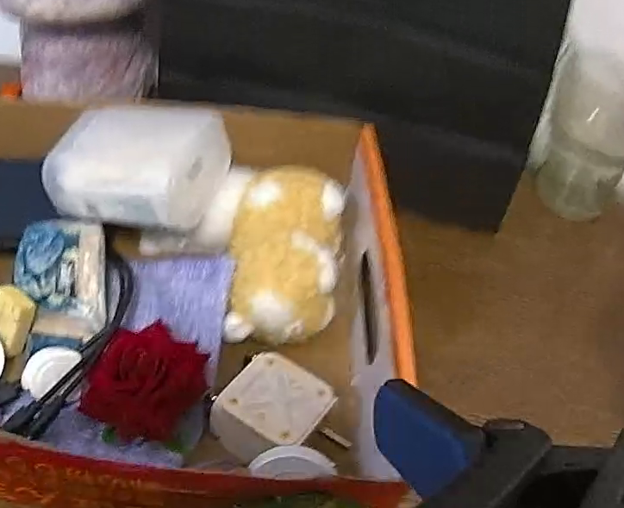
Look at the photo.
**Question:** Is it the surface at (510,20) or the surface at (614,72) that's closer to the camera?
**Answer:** surface at (510,20)

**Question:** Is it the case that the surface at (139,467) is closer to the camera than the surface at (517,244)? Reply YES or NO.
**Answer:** YES

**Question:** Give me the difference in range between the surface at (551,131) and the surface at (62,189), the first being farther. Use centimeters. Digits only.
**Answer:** 14.5

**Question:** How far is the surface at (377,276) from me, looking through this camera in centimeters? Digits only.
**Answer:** 30.1

